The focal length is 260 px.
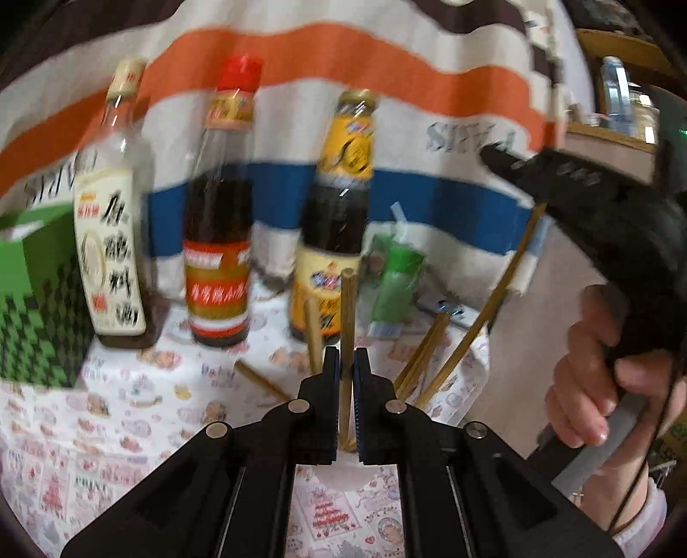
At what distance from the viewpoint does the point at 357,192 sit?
8.16 inches

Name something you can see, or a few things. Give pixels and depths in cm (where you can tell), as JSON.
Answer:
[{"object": "green packet", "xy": [395, 279], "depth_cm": 26.4}, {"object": "green checked box", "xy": [34, 292]}, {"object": "long chopstick", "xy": [494, 309]}, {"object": "wooden chopstick", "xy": [348, 309]}, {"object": "patterned tablecloth", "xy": [107, 429]}]

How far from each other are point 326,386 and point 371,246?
0.766 feet

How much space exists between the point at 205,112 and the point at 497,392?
1.680 ft

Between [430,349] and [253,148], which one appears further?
[430,349]

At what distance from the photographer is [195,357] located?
0.672ft

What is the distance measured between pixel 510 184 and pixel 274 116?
0.650 ft

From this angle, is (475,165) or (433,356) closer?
(475,165)

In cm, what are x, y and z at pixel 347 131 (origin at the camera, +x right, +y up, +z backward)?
(0.5, 12.5, -18.7)

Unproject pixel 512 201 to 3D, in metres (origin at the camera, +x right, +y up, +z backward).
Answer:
(0.173, 0.087, -0.217)

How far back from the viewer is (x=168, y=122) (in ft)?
0.479

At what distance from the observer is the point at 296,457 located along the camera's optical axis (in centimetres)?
6.5

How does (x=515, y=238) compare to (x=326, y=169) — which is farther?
(x=515, y=238)

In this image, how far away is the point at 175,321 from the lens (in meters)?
0.240

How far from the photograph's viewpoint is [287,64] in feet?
0.544

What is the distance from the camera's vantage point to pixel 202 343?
0.220 metres

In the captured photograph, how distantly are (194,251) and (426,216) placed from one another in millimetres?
257

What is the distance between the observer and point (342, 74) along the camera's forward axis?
0.573ft
